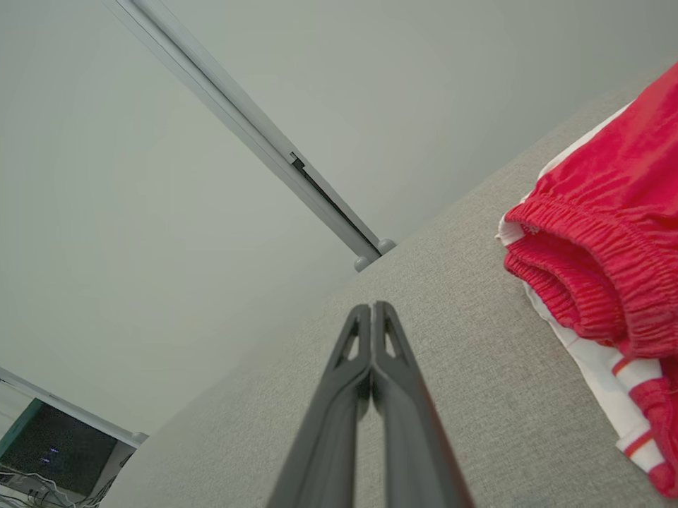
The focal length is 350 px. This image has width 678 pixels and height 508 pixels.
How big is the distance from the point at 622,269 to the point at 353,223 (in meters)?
0.626

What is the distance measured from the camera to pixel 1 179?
0.684 m

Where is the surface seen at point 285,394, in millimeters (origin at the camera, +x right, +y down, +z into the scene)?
(-55, 146, 365)

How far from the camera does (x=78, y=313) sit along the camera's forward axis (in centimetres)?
84.5

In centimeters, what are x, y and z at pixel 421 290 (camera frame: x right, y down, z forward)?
(7.5, 3.3, 30.9)

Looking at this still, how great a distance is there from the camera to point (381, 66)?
0.591m

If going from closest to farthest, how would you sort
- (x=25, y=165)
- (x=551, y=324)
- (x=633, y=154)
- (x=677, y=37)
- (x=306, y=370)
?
(x=633, y=154) → (x=551, y=324) → (x=306, y=370) → (x=677, y=37) → (x=25, y=165)

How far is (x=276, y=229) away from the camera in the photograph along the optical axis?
2.469 feet

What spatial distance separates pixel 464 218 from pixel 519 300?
14.0 centimetres

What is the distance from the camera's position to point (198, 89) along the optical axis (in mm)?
625

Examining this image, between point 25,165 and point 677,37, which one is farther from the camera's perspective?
point 25,165

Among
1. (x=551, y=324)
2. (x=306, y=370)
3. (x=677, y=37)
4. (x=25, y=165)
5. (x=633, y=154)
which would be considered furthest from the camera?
(x=25, y=165)

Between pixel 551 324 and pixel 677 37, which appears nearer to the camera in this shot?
pixel 551 324

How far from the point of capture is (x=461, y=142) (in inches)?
25.47

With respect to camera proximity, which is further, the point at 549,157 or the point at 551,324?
the point at 549,157

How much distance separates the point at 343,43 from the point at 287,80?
0.115m

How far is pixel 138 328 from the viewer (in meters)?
0.875

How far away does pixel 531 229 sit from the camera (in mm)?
187

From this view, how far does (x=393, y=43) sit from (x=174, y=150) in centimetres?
44.3

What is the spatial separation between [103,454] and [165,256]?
1272 mm

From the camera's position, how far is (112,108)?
63.4 centimetres

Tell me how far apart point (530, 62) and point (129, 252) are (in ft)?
2.873

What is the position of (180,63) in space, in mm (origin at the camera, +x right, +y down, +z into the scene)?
(-271, -326, 604)
